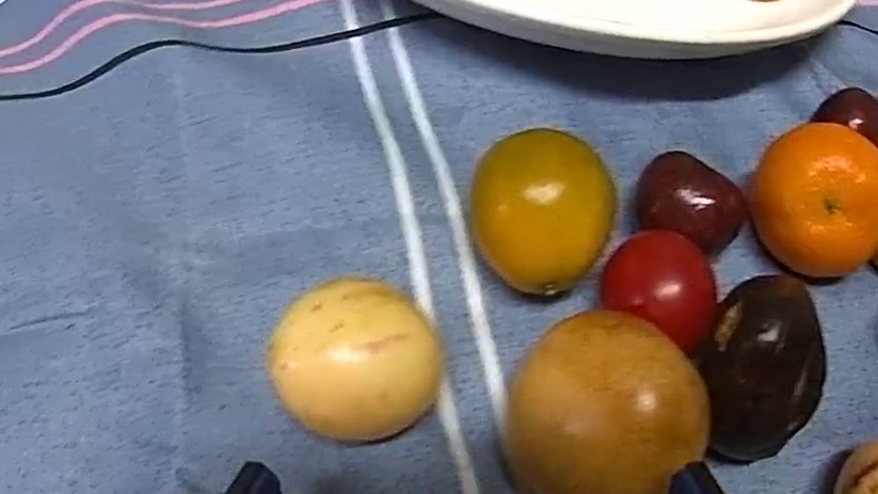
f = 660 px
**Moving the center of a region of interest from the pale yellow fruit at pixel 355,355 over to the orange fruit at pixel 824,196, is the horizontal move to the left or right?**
right

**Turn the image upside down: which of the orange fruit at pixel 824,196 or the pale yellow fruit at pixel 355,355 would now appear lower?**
the orange fruit

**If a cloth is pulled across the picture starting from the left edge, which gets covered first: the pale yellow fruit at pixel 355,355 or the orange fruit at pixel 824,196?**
the pale yellow fruit

